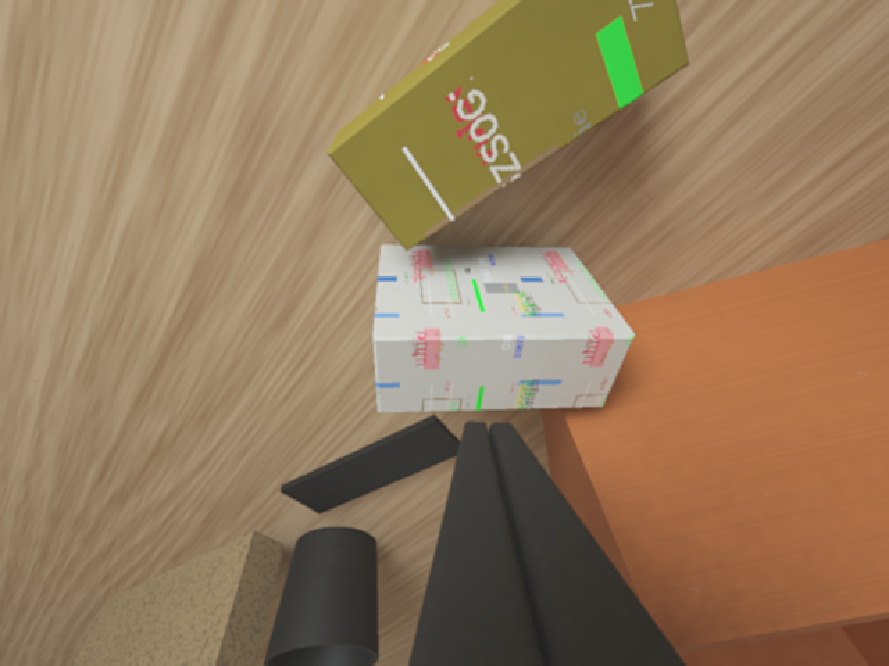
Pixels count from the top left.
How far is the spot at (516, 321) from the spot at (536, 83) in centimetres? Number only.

6.2

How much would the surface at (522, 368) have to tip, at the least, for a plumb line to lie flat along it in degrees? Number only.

90

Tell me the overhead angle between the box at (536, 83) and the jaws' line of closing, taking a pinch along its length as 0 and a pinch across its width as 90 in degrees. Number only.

35

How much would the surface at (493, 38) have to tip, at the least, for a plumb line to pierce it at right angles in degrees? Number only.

0

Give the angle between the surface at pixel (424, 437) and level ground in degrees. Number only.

0

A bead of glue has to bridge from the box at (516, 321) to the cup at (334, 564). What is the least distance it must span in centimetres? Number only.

18.5

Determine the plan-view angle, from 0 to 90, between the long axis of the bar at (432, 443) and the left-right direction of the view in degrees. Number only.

31

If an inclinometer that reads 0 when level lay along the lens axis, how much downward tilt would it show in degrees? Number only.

52

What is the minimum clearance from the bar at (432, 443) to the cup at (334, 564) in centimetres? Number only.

2.5

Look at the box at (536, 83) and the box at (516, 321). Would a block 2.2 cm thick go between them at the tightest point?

no

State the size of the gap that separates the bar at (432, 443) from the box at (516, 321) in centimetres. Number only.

6.8

